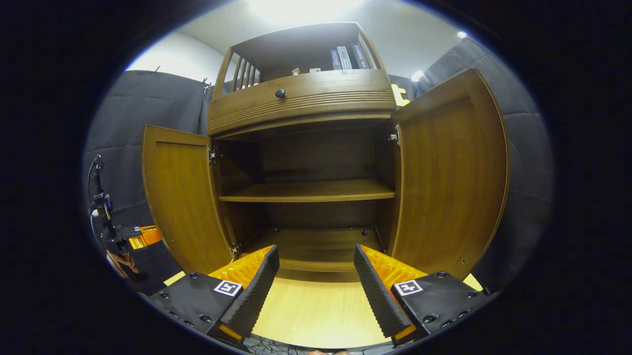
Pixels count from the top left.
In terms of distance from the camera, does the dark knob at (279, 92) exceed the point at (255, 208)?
no

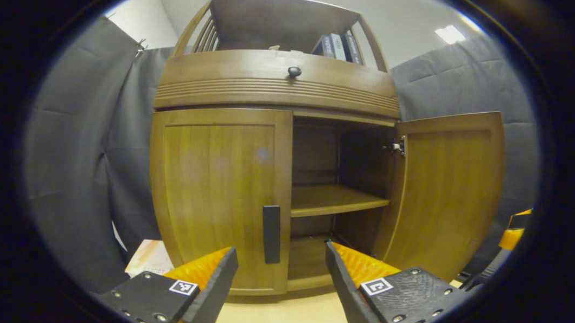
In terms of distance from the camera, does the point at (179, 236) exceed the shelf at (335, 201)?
no

